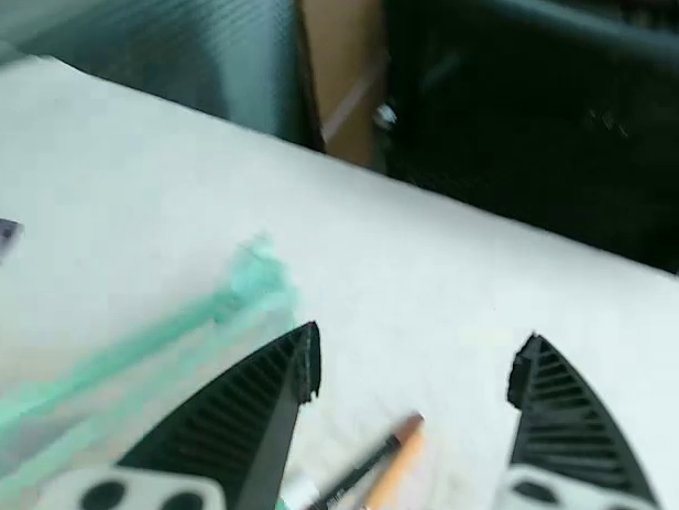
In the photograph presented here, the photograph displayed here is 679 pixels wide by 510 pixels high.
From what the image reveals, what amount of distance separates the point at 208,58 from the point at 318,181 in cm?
59.4

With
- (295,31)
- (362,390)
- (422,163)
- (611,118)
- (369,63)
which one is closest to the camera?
(362,390)

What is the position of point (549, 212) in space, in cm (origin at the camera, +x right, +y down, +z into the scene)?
(26.6, -5.4, 62.6)

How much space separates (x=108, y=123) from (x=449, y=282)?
1.392 feet

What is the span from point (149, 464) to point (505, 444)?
0.323 metres

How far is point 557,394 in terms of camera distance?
0.329 feet

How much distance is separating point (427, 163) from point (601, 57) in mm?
327

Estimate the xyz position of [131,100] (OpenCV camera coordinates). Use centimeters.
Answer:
(-24.9, -18.4, 60.2)

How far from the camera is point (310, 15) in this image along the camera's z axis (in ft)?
3.425

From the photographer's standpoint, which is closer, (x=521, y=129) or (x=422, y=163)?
(x=521, y=129)

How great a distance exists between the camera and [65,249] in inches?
18.19

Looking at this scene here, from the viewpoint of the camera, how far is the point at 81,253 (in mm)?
459

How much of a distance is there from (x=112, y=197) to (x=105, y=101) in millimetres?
167

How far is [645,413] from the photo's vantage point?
1.191 ft

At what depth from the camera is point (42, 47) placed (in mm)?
695

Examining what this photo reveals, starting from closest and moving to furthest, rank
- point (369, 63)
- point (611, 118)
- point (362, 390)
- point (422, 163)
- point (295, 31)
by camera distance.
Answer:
point (362, 390)
point (611, 118)
point (422, 163)
point (295, 31)
point (369, 63)

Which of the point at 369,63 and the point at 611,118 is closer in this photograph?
the point at 611,118

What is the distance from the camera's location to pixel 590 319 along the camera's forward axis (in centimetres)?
41.2

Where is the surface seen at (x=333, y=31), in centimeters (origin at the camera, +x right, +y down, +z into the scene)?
(-1.2, -51.1, 114.3)

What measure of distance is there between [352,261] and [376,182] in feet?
0.349

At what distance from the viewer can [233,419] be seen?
0.095m

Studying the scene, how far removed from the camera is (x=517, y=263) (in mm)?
449

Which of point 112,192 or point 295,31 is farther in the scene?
point 295,31
